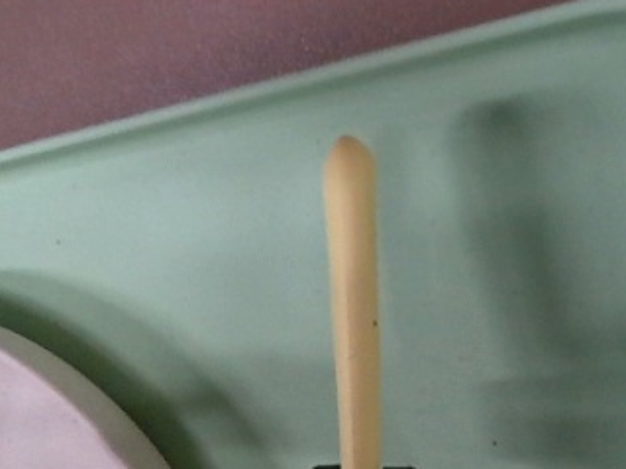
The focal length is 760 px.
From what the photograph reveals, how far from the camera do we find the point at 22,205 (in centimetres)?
23.9

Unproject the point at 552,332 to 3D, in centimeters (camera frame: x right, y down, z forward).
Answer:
(5.4, 2.2, 16.6)

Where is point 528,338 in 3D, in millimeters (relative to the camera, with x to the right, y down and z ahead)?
(50, 24, 169)

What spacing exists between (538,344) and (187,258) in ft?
0.321

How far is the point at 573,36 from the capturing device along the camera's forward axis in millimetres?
146

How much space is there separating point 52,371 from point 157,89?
0.085 metres

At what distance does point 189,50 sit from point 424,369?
99 mm

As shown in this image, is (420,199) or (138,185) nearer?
(420,199)

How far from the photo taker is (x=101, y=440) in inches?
8.37

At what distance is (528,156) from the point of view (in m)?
0.158

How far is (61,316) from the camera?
245 mm

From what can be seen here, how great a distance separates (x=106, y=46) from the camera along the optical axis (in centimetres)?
20.7

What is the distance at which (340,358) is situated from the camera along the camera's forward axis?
139 millimetres

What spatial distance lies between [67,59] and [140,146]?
0.032 metres

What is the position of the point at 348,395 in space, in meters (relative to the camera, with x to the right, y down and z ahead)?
(0.007, 0.029, 0.139)

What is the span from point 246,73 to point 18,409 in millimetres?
145

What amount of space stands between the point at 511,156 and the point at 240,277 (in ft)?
0.268

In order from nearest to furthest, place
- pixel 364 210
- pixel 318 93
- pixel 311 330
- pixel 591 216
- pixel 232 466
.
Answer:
pixel 364 210 < pixel 591 216 < pixel 318 93 < pixel 311 330 < pixel 232 466

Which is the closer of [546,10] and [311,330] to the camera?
[546,10]

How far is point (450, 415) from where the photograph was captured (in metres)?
0.185

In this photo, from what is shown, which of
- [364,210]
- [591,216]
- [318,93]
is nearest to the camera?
[364,210]

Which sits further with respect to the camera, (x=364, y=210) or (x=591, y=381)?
(x=591, y=381)

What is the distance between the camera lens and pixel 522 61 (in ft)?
0.502
